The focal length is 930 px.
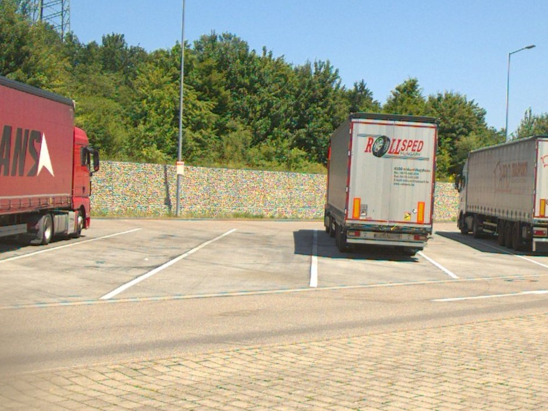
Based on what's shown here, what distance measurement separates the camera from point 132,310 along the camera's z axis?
552 inches

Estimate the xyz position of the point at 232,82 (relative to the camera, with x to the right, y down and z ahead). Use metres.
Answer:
(-2.52, -7.16, 57.11)

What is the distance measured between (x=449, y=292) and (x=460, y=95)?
5868 cm

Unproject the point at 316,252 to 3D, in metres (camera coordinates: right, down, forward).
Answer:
(1.31, 1.37, 28.66)

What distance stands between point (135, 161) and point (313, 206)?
11.6 m

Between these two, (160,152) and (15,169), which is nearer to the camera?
(15,169)

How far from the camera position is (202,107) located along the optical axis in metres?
53.8

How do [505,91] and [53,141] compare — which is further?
[505,91]

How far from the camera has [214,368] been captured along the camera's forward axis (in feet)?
26.5

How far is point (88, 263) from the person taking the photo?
2173 centimetres

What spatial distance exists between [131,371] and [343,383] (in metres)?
1.74

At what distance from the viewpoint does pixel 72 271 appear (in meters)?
19.9

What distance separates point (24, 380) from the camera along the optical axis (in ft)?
23.4

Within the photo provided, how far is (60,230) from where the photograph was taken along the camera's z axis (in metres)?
27.6

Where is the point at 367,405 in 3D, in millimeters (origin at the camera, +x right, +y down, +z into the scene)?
(691, 1410, 6815)

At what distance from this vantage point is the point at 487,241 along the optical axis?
38.3 meters

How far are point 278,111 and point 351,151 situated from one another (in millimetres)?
31116

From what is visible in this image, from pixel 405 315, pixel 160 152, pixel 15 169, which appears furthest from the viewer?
pixel 160 152

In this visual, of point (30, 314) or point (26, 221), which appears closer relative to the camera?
point (30, 314)

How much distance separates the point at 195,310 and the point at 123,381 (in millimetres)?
6695

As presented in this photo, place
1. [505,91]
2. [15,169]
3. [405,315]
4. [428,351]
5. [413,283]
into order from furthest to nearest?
[505,91]
[15,169]
[413,283]
[405,315]
[428,351]

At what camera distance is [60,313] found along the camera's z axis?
13449mm

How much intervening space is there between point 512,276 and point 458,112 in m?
49.5
